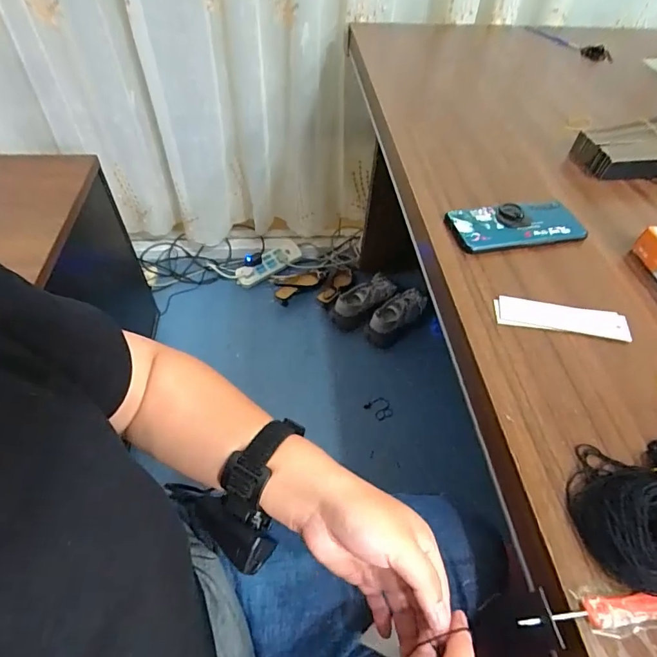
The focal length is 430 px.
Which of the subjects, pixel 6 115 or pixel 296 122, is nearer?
pixel 6 115

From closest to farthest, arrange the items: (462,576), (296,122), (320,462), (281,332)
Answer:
(320,462) < (462,576) < (296,122) < (281,332)

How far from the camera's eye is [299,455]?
0.32m

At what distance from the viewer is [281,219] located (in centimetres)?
146.0

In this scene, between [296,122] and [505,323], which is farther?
[296,122]

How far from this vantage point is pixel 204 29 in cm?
97.9

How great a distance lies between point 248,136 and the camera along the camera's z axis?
124.9cm

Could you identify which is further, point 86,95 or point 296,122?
point 296,122

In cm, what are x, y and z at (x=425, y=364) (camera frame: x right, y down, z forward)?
(28.1, 10.4, 123.8)

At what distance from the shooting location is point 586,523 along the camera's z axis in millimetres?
302

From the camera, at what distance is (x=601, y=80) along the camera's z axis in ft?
3.05

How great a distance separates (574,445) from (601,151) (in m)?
0.47

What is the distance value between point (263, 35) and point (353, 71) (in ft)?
0.77

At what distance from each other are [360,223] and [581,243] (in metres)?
1.07

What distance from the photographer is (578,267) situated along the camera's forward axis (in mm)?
508

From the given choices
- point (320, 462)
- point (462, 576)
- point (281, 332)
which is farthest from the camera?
point (281, 332)

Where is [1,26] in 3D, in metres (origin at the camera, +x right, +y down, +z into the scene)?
(-0.679, -0.629, 0.887)

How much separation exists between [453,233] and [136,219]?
1.16m

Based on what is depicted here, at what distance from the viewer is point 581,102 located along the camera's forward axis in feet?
3.17

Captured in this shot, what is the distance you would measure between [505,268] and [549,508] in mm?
278

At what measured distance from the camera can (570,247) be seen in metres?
0.51

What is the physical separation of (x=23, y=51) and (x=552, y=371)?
1.22 meters

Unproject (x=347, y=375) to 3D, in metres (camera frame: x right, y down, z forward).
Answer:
(0.059, 0.148, 1.336)
